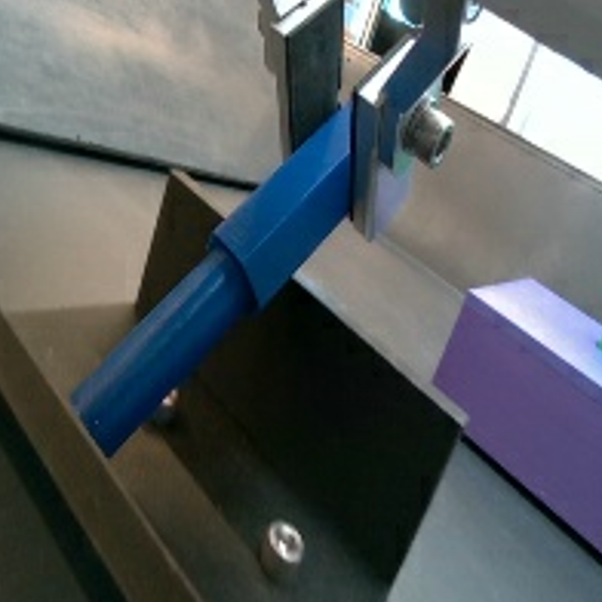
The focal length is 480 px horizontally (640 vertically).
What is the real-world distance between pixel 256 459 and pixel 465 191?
1.491 feet

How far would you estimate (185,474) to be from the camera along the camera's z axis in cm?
13.1

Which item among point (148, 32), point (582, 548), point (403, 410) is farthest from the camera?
point (148, 32)

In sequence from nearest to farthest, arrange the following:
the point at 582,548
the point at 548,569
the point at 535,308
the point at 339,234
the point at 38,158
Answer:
the point at 548,569 → the point at 582,548 → the point at 38,158 → the point at 535,308 → the point at 339,234

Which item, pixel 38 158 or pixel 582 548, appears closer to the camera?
pixel 582 548

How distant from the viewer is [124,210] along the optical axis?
0.275 m

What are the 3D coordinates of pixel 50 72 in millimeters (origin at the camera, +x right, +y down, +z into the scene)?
(-156, -107, 297)

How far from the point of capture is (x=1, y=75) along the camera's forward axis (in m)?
0.271

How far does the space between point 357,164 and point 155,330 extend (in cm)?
6.2

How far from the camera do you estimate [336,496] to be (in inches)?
5.54

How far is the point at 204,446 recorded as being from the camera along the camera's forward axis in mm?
143

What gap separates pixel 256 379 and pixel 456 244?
430 millimetres

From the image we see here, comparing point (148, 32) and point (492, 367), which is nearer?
point (492, 367)

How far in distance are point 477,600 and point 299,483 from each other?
0.068 metres

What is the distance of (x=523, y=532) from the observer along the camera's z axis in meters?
0.204

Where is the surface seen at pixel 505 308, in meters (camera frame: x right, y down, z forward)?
(0.106, 0.003, 0.246)

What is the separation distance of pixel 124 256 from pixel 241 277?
127 mm

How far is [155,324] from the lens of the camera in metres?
0.122

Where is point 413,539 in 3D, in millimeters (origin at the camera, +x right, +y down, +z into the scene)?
(31, 49, 131)

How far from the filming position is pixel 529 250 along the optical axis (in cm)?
49.8

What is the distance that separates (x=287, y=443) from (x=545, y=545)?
0.432 feet

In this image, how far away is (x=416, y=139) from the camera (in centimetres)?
11.6

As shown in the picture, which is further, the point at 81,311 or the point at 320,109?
the point at 81,311
